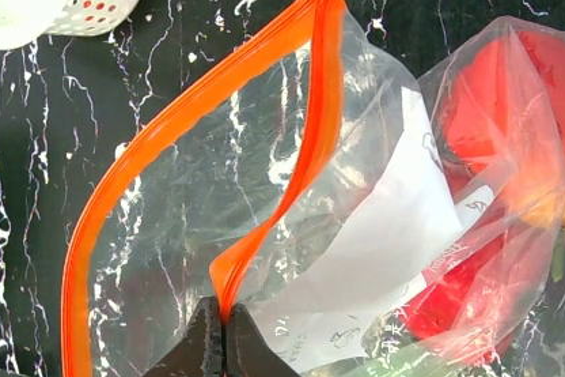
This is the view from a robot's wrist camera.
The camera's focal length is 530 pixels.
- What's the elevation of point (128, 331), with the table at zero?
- 0 mm
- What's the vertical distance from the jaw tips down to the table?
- 180 mm
